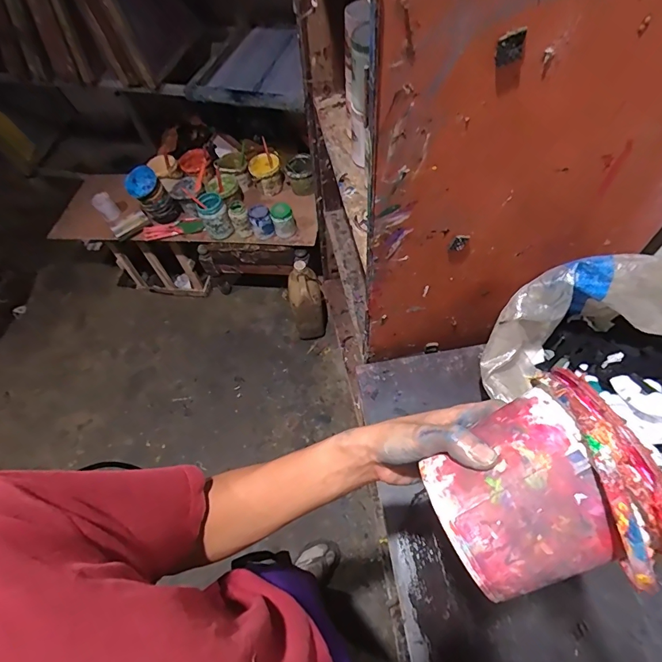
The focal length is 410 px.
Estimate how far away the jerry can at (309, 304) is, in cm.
173.2
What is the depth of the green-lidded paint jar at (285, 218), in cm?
159.6
